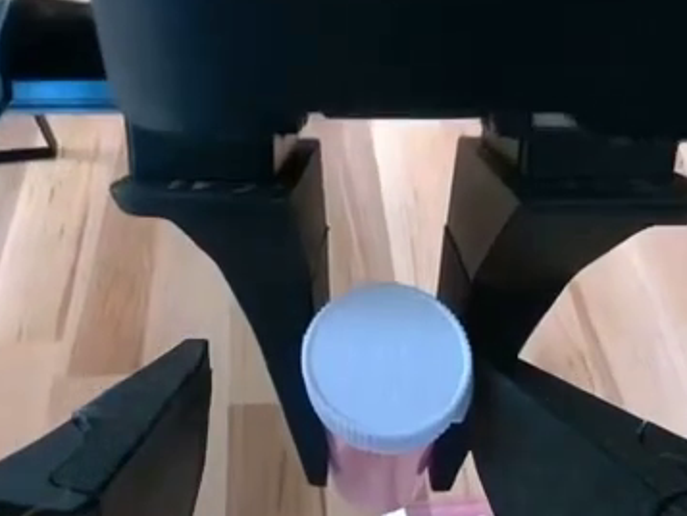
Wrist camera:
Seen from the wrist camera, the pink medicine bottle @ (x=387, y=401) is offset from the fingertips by 0.004 m right.
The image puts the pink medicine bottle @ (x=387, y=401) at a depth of 0.091 m.
